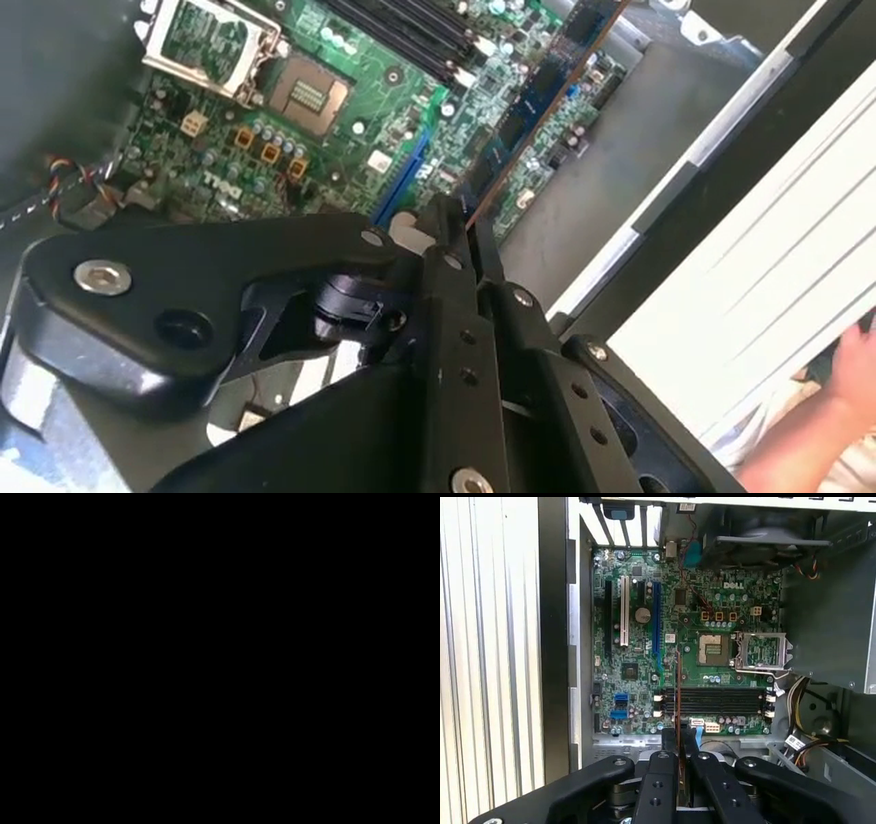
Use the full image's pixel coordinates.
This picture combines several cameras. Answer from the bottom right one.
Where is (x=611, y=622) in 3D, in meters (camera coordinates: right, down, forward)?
(-0.060, -0.053, 0.340)

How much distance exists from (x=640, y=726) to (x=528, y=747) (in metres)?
0.164

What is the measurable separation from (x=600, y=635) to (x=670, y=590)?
0.355ft

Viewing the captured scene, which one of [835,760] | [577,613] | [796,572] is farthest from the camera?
[796,572]

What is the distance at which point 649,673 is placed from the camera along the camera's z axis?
14.08 inches

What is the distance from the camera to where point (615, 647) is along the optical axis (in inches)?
13.84

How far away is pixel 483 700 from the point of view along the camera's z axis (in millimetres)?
373

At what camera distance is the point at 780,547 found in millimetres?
221

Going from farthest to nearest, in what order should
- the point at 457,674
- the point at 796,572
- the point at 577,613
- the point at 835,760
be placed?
the point at 457,674
the point at 796,572
the point at 835,760
the point at 577,613

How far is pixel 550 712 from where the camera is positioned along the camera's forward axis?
0.654ft

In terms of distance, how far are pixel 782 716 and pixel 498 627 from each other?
1.345 ft

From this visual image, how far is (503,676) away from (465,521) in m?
0.204

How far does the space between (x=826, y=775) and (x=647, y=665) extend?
0.259 m

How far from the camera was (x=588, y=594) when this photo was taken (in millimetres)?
330

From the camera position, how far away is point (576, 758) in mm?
212

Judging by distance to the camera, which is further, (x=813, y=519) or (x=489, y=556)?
(x=489, y=556)

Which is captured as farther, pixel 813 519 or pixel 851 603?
pixel 851 603

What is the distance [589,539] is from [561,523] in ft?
0.449

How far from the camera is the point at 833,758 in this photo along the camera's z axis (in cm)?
31.2

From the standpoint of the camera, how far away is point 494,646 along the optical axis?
0.362 meters

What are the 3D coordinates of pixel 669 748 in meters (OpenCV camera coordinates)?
(0.006, 0.043, 0.137)

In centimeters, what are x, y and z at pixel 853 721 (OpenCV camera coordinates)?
(26.3, 7.8, 35.9)

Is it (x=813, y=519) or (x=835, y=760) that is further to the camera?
(x=835, y=760)
